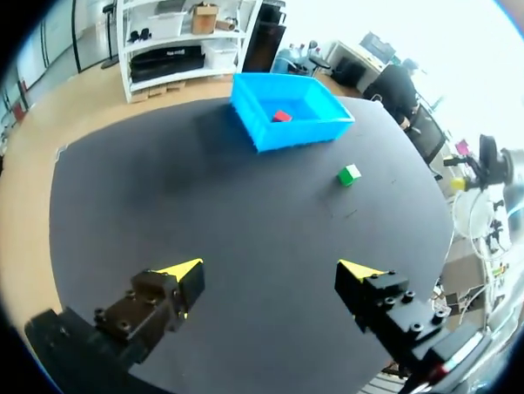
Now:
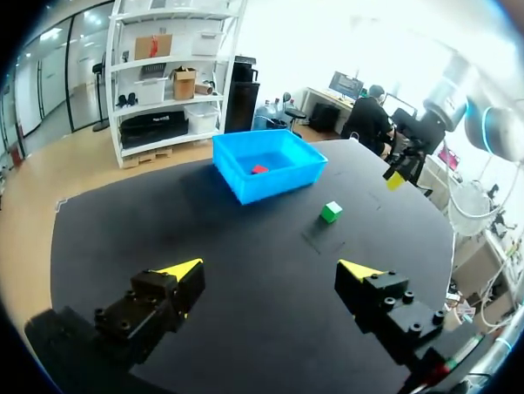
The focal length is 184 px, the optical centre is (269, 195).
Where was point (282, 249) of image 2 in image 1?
[296, 208]
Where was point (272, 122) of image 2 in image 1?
[294, 66]
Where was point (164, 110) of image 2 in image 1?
[180, 44]
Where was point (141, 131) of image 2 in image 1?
[153, 64]
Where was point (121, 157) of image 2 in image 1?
[130, 92]
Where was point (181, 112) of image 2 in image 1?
[198, 46]
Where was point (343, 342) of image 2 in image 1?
[337, 314]
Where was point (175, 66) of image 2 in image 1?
[196, 1]
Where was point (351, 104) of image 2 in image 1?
[379, 66]
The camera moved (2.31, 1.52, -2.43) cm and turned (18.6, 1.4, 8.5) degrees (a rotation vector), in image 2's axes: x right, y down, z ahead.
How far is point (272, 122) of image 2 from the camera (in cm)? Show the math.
In image 1: (294, 66)
Lens distortion: too large to triangulate
Depth by eye ≈ 197.4 cm
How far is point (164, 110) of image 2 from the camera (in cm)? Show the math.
In image 1: (180, 44)
Lens distortion: too large to triangulate
Depth by eye ≈ 150.5 cm
